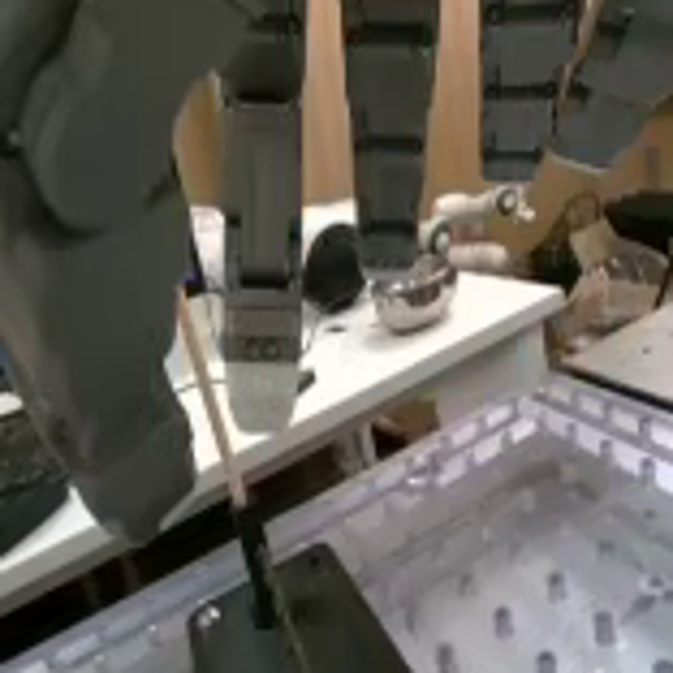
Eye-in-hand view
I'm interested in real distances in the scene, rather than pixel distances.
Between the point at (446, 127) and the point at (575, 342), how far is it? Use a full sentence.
The Euclidean distance from the point at (575, 342) to the point at (446, 127) measures 107.7 centimeters.

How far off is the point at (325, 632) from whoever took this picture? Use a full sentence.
The point at (325, 632) appears at a camera distance of 22.5 centimeters.

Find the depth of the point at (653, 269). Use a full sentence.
From where the picture was taken, the point at (653, 269) is about 220.6 centimeters away.

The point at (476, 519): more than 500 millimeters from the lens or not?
no

